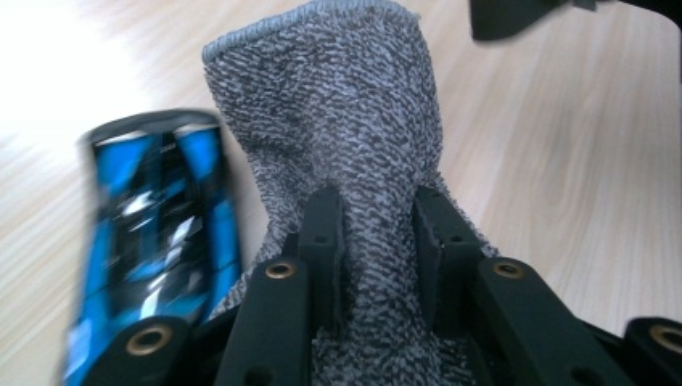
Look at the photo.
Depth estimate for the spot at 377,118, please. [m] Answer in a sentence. The camera's distance to the spot at 377,118 comes out to 0.081 m.
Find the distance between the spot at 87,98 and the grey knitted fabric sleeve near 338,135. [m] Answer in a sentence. From the spot at 87,98 to the grey knitted fabric sleeve near 338,135 it is 0.226 m.
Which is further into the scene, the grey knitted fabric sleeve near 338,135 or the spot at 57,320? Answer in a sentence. Seen from the camera, of the grey knitted fabric sleeve near 338,135 and the spot at 57,320 the further one is the spot at 57,320.
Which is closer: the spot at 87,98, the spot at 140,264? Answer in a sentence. Of the spot at 140,264 and the spot at 87,98, the one nearer the lens is the spot at 140,264.
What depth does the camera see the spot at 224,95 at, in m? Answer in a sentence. Along the camera's viewing axis, the spot at 224,95 is 0.094 m out.
